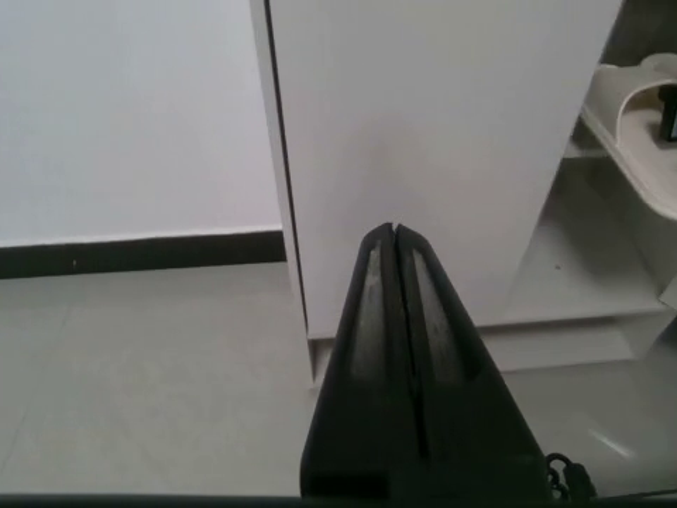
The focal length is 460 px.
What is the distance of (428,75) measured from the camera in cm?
28.8

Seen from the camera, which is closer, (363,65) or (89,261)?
(363,65)

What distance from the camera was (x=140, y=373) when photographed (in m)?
0.585

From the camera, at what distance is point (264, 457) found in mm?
515

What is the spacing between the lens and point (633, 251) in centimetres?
55.6

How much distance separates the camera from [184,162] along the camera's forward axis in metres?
0.577

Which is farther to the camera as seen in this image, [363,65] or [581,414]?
[581,414]

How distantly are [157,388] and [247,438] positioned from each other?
5.29 inches

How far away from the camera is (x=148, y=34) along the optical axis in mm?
477

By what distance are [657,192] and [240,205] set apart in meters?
0.475

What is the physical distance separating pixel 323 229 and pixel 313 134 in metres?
0.085

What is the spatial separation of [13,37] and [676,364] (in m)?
0.878

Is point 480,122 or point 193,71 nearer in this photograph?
point 480,122

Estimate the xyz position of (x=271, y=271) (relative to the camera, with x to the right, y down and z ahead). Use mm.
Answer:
(-98, 26, 681)

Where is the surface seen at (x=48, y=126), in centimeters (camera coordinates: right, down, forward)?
(-33.2, -14.7, 53.5)

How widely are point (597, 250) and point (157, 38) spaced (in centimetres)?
56.1

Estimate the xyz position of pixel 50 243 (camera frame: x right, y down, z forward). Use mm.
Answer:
(-395, -14, 639)

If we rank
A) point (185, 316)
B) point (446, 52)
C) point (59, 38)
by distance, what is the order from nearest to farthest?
1. point (446, 52)
2. point (59, 38)
3. point (185, 316)

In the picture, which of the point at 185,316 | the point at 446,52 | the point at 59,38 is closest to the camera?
the point at 446,52

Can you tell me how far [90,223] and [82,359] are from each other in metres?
0.179

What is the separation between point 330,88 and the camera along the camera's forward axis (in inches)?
11.34

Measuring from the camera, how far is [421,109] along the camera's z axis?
30.4 cm

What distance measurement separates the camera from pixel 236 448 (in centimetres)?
52.3
